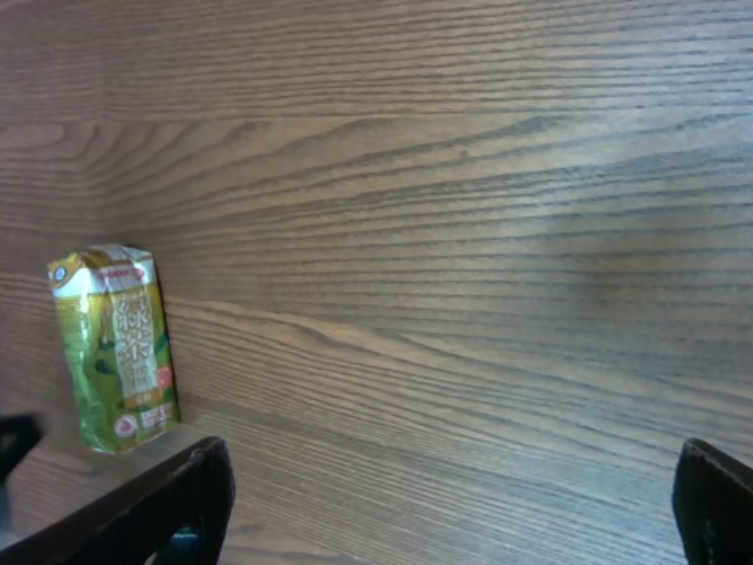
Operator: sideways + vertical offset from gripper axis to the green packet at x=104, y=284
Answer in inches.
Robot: Left by 8.8 inches, down by 2.6 inches.
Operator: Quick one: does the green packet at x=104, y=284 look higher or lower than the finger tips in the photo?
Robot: Higher.
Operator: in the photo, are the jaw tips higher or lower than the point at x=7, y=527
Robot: Higher.
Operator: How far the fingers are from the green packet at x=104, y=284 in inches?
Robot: 12.6 inches.
